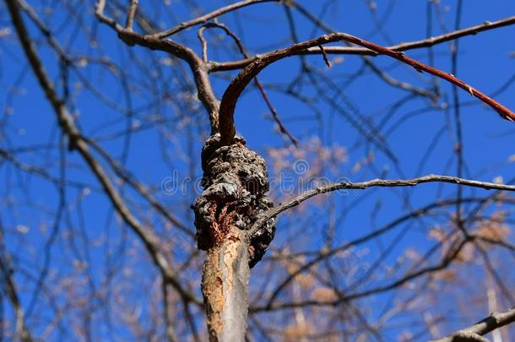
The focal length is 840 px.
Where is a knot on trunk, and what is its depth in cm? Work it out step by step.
Position in the image: (233, 195)
Endpoints: (218, 134), (252, 266)
Span in pixels = sqrt((252 - 218)^2 + (266 - 134)^2) = 136 px
Real span: about 9.0 cm
Distance from the camera = focal length * real span / span in pixels = 840 * 9.0 / 136 = 55.6 cm
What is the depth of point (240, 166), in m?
0.574
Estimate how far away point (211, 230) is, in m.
0.539
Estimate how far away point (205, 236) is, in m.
0.543
